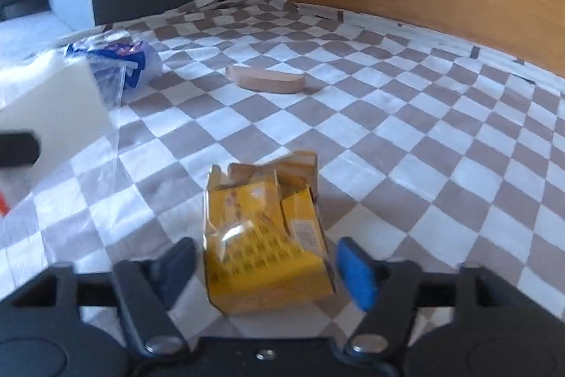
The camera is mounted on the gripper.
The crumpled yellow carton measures 4.5 centimetres across.
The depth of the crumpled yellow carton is 12.4 centimetres.
